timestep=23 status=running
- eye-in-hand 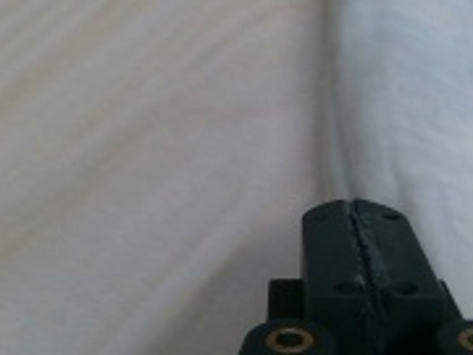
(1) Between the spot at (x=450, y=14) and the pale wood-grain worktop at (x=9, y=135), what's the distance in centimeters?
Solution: approx. 10.6 centimeters
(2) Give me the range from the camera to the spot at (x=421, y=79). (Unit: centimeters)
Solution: approx. 12.1 centimeters
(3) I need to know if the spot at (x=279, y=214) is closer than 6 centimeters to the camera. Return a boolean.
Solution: false
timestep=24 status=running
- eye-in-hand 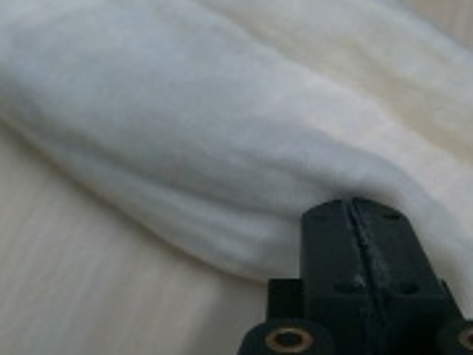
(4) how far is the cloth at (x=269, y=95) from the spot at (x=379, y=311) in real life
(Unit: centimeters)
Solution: approx. 5.0 centimeters
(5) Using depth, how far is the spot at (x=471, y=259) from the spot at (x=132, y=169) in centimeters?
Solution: approx. 6.1 centimeters
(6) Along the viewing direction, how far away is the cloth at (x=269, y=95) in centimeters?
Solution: approx. 11.1 centimeters
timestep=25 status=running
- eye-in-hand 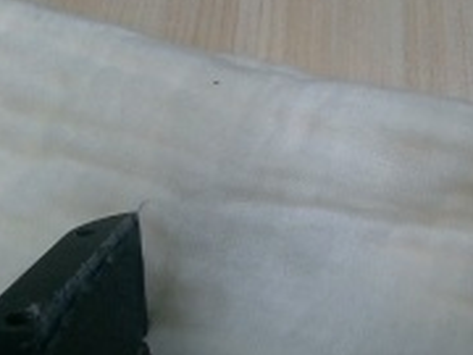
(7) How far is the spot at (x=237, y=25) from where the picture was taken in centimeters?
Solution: approx. 13.8 centimeters
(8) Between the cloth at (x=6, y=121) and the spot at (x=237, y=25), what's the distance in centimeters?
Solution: approx. 5.6 centimeters
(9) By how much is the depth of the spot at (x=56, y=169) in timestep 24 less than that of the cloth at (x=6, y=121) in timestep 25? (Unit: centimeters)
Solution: 2.0 centimeters
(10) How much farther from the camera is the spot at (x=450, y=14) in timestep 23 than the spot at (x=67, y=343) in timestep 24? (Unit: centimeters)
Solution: 2.2 centimeters
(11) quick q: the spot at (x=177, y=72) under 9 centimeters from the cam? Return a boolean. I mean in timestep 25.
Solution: false
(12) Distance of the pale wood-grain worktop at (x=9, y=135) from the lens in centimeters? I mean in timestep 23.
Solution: approx. 13.6 centimeters
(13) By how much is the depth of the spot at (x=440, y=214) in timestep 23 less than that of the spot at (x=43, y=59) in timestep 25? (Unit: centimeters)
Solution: 3.4 centimeters
